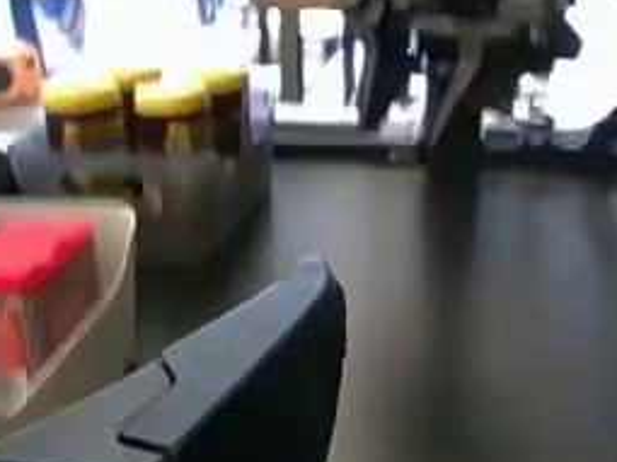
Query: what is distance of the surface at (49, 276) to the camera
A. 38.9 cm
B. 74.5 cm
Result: A. 38.9 cm
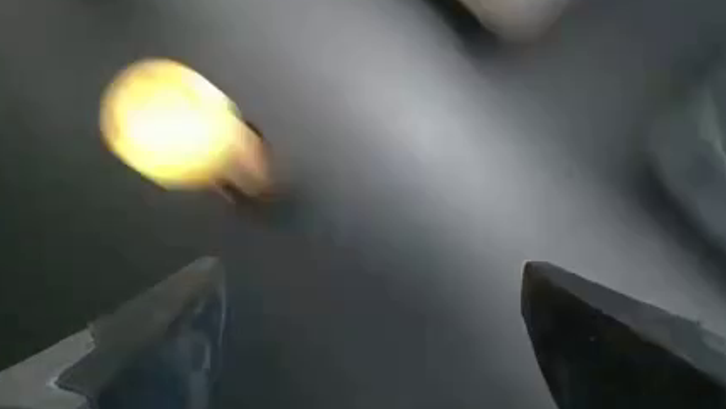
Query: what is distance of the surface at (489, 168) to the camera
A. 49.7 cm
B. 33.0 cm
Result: B. 33.0 cm
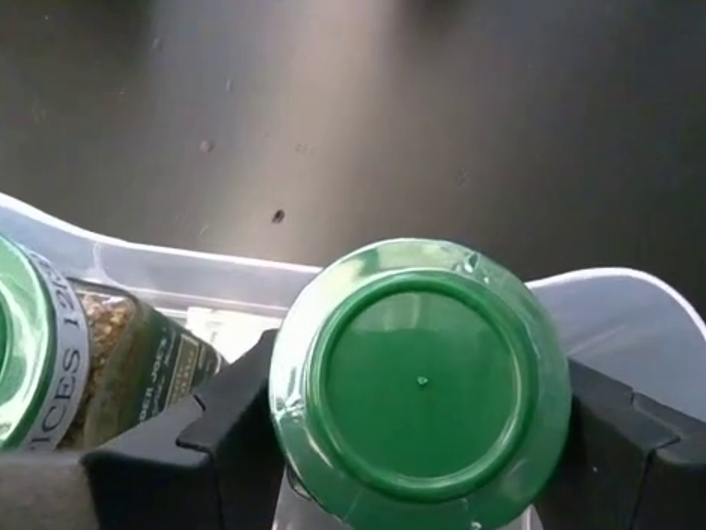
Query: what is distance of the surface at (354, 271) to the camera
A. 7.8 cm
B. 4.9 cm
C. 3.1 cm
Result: A. 7.8 cm
